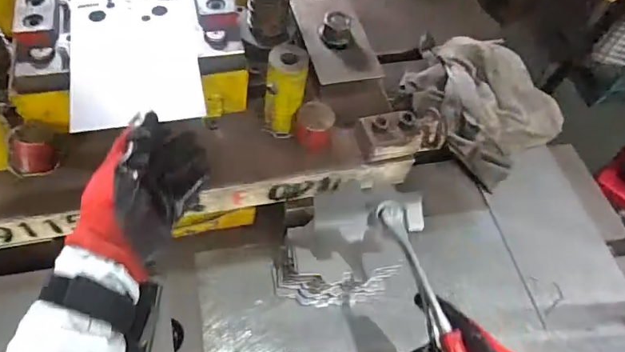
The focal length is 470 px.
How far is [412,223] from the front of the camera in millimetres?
479

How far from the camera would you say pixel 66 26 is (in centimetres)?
45.8

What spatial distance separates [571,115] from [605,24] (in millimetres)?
1168

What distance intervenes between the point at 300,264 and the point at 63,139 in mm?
290

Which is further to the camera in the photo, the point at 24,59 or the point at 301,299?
the point at 301,299

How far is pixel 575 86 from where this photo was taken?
2486 mm

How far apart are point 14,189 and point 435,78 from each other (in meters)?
0.61

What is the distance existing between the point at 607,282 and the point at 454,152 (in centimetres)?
24.7

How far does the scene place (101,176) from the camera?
351mm

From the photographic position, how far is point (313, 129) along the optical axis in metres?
0.50

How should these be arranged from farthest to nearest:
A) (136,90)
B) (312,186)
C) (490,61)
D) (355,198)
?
(490,61)
(312,186)
(355,198)
(136,90)

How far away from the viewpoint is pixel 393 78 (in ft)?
2.66

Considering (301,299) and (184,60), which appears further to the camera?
(301,299)

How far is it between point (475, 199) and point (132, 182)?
1.661 feet

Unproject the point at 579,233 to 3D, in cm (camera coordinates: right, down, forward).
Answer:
(36.3, 7.9, 68.2)

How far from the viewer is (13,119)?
45.8 centimetres

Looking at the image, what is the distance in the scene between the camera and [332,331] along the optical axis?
0.55 meters

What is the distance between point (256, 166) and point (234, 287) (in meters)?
0.15

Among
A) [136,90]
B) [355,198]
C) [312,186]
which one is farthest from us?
[312,186]

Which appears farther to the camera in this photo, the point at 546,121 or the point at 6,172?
the point at 546,121

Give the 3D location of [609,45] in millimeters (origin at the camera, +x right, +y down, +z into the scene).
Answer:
(1296, -574, 2214)

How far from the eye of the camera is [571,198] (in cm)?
70.9

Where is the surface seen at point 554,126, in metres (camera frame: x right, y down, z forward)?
(0.362, -0.075, 0.751)
